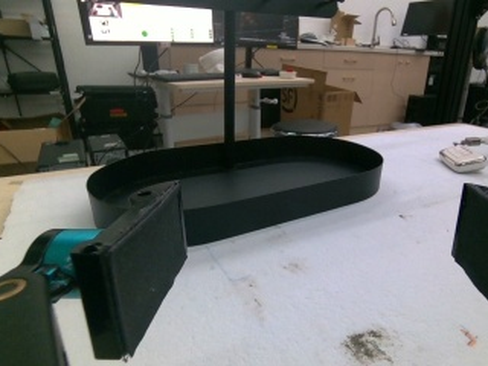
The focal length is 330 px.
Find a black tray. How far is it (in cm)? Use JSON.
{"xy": [295, 177], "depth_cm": 37.9}
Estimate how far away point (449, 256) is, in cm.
24.1
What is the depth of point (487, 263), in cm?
8.5
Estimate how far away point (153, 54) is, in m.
1.633
